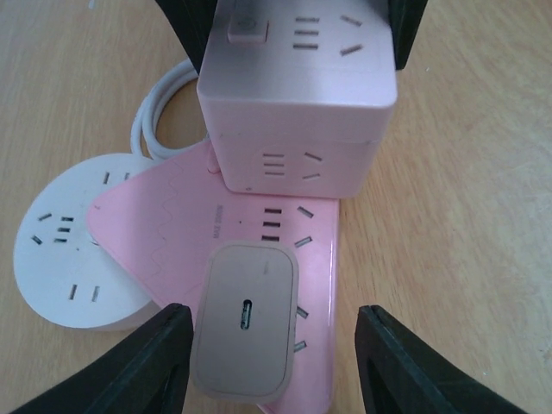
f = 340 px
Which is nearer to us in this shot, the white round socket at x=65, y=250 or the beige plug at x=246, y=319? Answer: The beige plug.
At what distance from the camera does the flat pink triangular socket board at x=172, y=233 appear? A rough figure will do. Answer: ~6 inches.
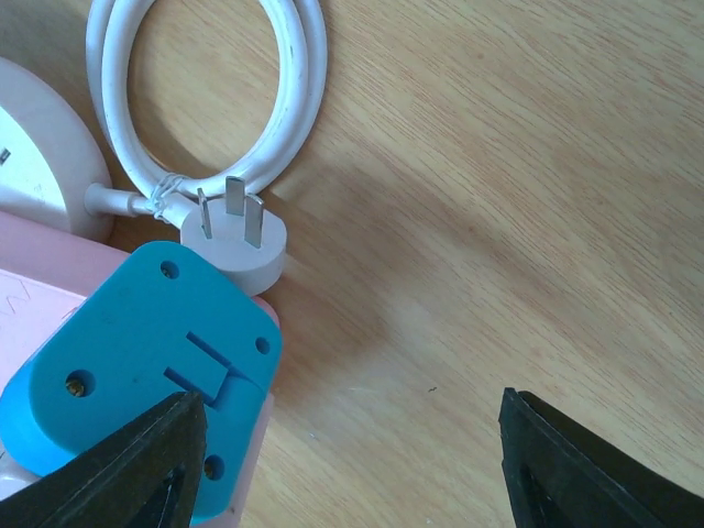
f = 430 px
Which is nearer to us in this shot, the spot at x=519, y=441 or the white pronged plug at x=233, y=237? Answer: The spot at x=519, y=441.
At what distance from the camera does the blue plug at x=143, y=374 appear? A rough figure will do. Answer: ~4 inches.
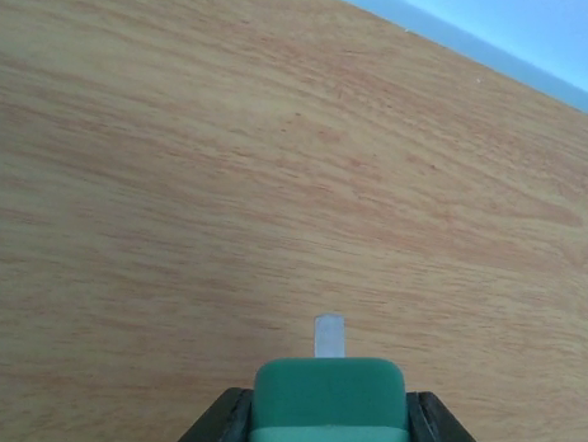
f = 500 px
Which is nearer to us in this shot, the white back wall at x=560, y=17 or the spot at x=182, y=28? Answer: The spot at x=182, y=28.
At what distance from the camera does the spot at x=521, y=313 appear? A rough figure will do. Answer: ~7 inches.
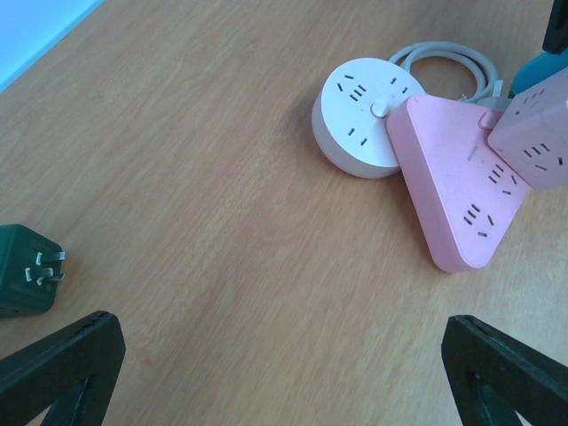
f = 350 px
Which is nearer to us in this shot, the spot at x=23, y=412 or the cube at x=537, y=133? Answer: The spot at x=23, y=412.
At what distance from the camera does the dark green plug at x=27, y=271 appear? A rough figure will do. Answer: ~10 inches.
